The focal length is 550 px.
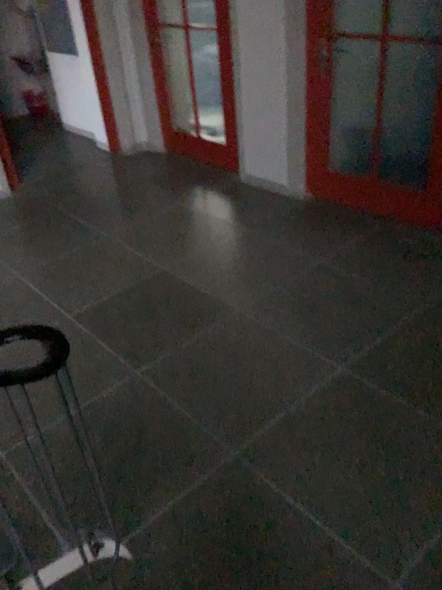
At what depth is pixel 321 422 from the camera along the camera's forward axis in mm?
2230

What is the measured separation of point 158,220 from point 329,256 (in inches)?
51.4

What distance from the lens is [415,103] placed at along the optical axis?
10.5 feet

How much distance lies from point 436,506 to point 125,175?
375 centimetres

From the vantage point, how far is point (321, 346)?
2.63m

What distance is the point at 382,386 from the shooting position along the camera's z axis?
93.2 inches

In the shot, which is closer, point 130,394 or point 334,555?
point 334,555

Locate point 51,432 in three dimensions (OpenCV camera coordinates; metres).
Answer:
(-0.66, 0.53, 2.12)

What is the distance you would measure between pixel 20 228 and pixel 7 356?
1875 mm

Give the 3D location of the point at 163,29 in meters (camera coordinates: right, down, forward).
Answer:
(-0.49, -2.26, 4.61)

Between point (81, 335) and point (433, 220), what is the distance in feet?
7.25

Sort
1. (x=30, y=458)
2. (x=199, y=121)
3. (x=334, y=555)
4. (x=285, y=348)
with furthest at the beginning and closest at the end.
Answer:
(x=199, y=121)
(x=285, y=348)
(x=30, y=458)
(x=334, y=555)

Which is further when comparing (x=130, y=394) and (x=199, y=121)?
(x=199, y=121)

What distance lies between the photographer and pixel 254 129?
4.12 meters

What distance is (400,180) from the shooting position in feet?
11.5

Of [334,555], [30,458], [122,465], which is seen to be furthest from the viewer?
[122,465]

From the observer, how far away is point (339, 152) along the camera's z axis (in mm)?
3888

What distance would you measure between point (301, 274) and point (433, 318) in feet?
2.53

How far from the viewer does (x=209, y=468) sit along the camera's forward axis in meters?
2.09

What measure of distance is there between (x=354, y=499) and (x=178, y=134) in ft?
12.5

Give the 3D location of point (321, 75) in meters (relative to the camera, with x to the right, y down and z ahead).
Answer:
(0.66, -1.43, 3.56)

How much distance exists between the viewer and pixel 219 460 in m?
2.12

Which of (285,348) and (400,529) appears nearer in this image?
(400,529)
